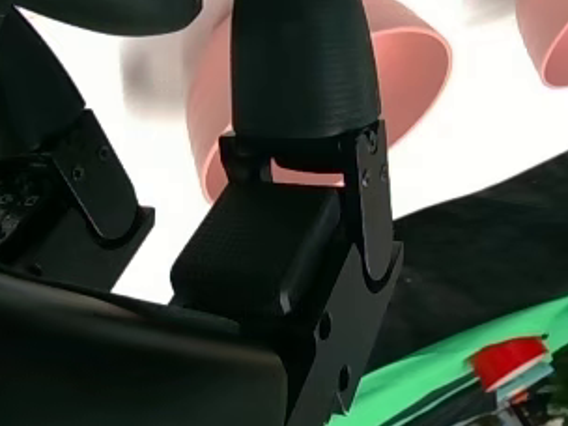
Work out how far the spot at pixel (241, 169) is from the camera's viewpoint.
About 131mm.
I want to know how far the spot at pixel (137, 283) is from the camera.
About 501mm.
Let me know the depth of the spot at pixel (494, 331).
About 959mm.
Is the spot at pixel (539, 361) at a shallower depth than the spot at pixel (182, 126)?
No.
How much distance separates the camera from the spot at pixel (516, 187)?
About 1009mm.
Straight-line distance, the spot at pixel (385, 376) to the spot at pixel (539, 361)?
About 290mm.
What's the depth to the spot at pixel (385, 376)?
About 888mm.
